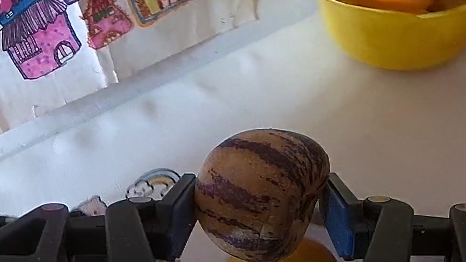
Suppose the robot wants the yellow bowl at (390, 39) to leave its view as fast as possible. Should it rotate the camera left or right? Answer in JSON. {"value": "left"}
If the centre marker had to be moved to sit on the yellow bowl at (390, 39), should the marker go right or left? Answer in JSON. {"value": "right"}
